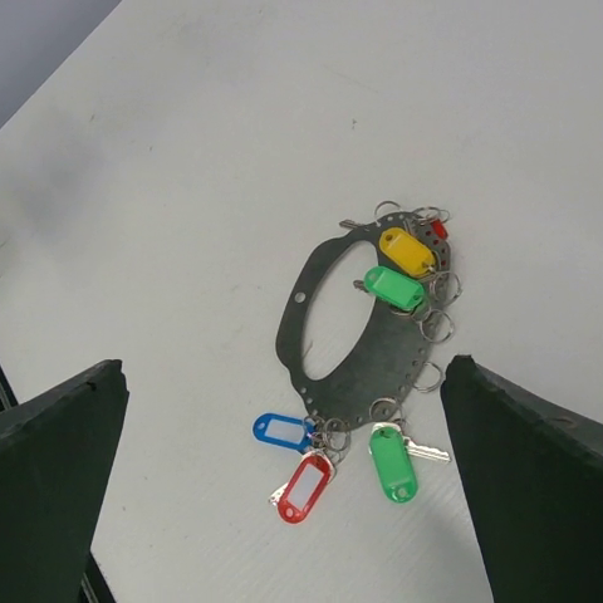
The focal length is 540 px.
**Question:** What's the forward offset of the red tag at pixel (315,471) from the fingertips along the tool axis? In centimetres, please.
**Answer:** 6.8 centimetres.

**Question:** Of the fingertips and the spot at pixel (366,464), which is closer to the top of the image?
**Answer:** The fingertips.

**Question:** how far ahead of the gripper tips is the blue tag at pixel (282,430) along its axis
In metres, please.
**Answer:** 0.101 metres.

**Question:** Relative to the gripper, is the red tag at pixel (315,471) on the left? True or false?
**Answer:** False.

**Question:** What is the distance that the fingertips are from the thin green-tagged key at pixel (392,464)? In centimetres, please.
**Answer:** 22.7 centimetres.

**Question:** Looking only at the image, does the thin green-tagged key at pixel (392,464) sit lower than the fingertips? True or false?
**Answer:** True.

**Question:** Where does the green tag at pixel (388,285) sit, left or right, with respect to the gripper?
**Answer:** Right.

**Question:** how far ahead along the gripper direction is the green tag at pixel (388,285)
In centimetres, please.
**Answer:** 18.3 centimetres.

